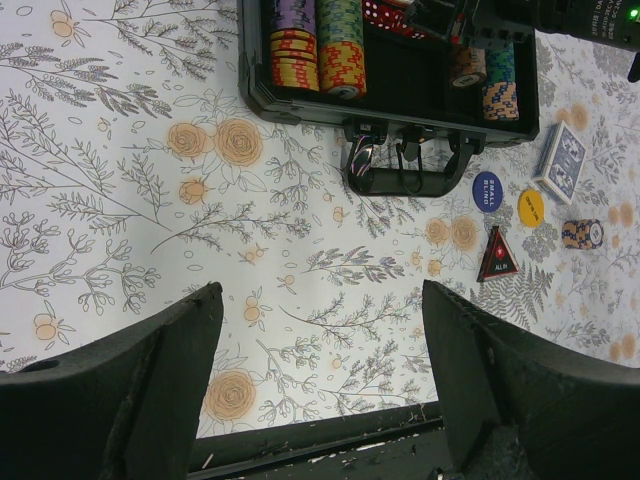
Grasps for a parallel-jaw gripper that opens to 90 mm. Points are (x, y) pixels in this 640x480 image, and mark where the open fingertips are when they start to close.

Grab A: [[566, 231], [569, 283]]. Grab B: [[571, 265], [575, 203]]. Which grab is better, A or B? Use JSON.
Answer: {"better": "B", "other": "finger_hits_object"}

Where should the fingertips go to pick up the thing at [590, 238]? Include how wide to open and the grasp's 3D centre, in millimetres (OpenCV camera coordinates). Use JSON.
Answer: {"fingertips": [[575, 213], [577, 256]], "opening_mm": 58, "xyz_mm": [339, -9, 525]}

